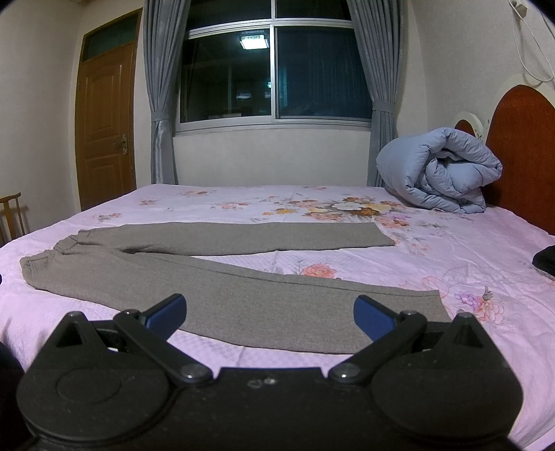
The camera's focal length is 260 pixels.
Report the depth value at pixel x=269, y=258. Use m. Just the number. 0.49
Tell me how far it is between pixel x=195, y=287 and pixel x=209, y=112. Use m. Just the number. 1.88
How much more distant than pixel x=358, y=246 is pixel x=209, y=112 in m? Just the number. 1.33
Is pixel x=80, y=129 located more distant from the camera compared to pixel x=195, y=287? Yes.
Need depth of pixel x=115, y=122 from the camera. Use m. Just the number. 1.84
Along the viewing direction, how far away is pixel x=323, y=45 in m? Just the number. 1.60
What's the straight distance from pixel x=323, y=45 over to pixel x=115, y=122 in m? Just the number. 1.90
